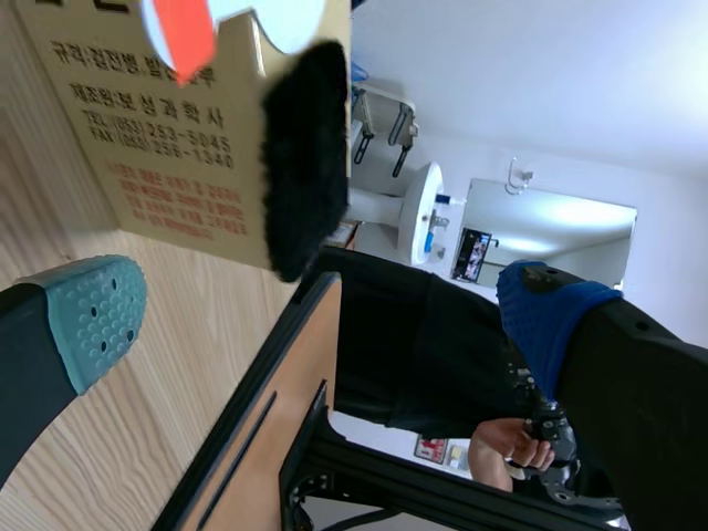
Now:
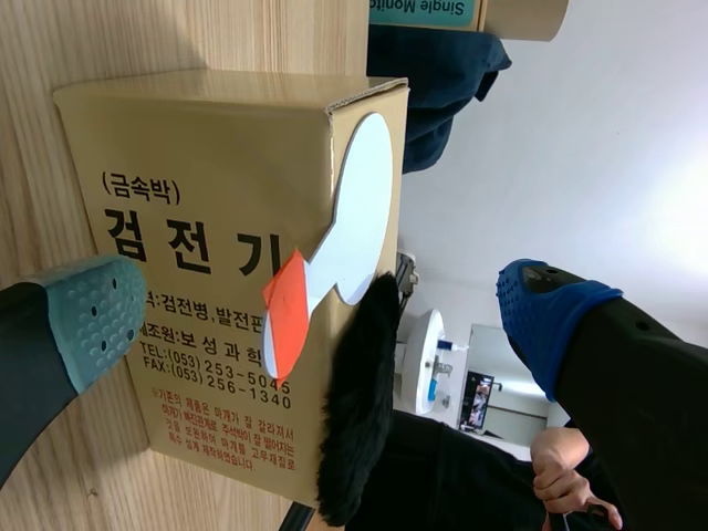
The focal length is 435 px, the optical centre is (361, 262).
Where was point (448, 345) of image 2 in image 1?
[446, 199]
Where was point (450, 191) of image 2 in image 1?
[455, 27]
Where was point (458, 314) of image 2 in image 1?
[458, 168]
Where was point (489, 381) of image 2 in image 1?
[486, 238]
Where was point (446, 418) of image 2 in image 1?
[439, 269]
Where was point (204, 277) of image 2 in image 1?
[123, 18]
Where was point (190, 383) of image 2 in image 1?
[139, 152]
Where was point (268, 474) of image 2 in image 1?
[225, 241]
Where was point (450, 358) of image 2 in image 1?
[448, 212]
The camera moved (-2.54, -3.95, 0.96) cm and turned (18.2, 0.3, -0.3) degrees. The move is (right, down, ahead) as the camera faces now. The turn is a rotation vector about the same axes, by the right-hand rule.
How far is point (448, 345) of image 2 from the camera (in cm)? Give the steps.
Match in image 1: (446, 199)
Lens distortion: small
Corrected for the turn = (446, 199) rotated by (-18.2, -0.3, 0.3) degrees = (444, 339)
Parallax in y = 339 − 345 = -6 px, too small to triangulate
Depth ≈ 257.3 cm
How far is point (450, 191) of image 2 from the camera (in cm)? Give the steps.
Match in image 1: (455, 27)
Lens distortion: small
Corrected for the turn = (455, 27) rotated by (-18.2, -0.3, 0.3) degrees = (444, 184)
Parallax in y = 184 − 191 = -7 px, too small to triangulate
Depth ≈ 175.3 cm
